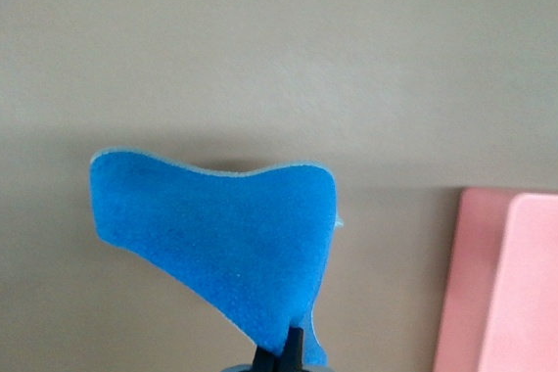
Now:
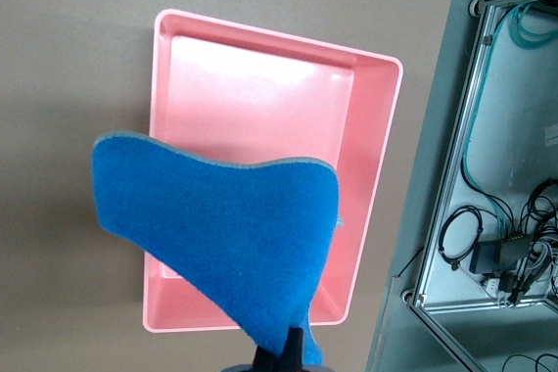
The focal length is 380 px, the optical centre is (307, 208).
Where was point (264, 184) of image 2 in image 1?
moved
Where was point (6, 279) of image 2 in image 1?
out of view
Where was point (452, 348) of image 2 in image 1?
out of view
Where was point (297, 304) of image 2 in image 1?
moved
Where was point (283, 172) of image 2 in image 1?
moved
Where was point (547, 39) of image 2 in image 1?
out of view
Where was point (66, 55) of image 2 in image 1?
[381, 219]
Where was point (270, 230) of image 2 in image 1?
moved
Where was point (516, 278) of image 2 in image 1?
out of view
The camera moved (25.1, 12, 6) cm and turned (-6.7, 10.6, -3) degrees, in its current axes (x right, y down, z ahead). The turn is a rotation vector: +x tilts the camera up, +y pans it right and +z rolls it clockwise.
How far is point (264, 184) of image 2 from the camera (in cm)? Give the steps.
Same point in image 1: it moved, so can't triangulate
Estimated depth ~ 16.1 cm
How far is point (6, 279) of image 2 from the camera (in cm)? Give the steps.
Same point in image 1: out of view, so can't triangulate
Estimated depth ~ 44.0 cm
